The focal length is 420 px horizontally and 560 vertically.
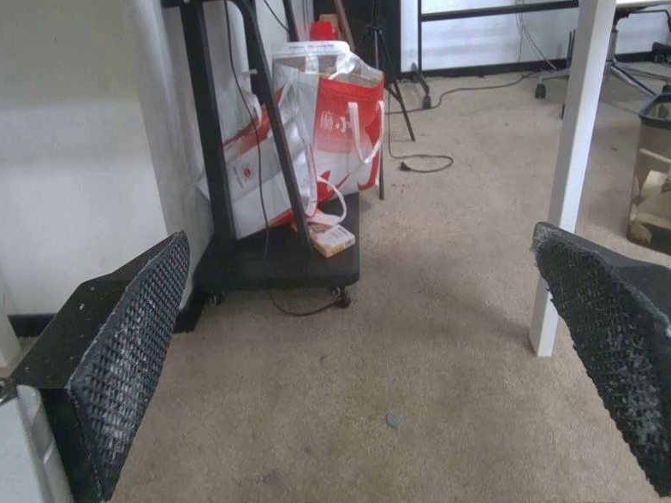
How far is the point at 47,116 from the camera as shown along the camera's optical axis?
0.813 m

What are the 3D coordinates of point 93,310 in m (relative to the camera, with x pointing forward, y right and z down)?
(0.084, -0.049, 0.009)

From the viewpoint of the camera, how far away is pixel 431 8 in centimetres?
257.6

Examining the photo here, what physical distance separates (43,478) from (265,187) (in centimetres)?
97.2

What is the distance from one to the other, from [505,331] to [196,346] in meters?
0.705

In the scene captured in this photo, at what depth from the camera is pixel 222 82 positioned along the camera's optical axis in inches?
39.30

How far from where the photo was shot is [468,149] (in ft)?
5.680

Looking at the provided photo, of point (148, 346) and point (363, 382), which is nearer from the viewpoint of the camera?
point (148, 346)

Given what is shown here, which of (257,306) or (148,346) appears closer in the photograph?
(148,346)

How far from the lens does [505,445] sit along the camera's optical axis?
29.64 inches

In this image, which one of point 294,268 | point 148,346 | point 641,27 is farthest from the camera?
point 641,27

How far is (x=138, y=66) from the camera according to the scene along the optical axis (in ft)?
2.582

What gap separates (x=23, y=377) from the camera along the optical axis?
0.072 metres

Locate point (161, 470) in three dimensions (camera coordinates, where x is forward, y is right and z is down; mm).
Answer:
(764, -321, 303)

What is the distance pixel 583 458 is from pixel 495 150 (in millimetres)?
1156

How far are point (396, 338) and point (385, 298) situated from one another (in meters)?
0.119

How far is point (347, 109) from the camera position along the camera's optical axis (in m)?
1.101

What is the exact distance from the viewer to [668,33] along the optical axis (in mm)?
2465

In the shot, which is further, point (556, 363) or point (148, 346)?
point (556, 363)

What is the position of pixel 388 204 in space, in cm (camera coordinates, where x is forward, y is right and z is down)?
(141.1, 17.5, -11.7)

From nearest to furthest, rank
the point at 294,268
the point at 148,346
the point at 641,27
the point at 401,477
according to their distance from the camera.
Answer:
the point at 148,346 → the point at 401,477 → the point at 294,268 → the point at 641,27

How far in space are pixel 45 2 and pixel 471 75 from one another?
2376 mm

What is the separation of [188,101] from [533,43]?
7.667 ft
